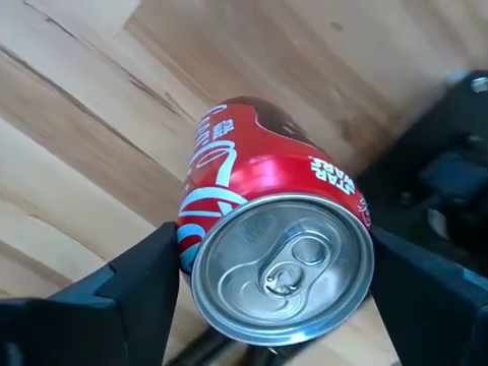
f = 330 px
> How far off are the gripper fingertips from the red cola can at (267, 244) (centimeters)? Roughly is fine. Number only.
2
